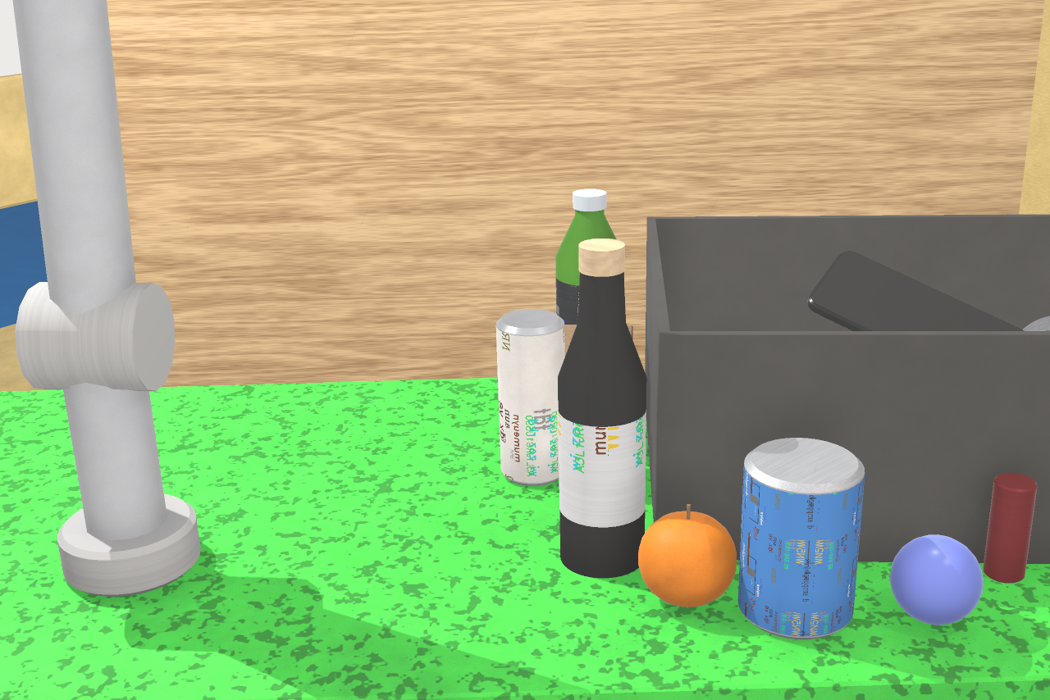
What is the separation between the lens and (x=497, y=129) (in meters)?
1.43

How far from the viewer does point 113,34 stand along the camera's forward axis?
4.547 ft

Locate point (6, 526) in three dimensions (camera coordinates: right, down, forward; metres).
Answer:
(-0.396, 0.135, 0.957)

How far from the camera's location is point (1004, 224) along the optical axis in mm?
1082

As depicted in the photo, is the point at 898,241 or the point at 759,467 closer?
the point at 759,467

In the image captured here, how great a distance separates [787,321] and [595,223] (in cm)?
19.5

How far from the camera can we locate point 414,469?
1032mm

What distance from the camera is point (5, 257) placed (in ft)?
13.22

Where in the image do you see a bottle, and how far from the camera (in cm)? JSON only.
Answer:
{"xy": [601, 425], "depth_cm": 82.5}

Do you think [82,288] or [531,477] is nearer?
[82,288]

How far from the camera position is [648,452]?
3.446ft

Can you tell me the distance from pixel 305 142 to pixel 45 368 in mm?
672

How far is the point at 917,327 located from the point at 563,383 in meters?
0.27

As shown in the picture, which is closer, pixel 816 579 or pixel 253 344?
pixel 816 579

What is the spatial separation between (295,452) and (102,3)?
1.395ft

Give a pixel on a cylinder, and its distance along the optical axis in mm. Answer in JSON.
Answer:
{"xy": [1010, 527], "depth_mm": 833}

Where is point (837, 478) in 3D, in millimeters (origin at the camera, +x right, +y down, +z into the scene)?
(190, 78, 760)

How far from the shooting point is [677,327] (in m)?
1.14

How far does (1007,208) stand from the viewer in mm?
1474
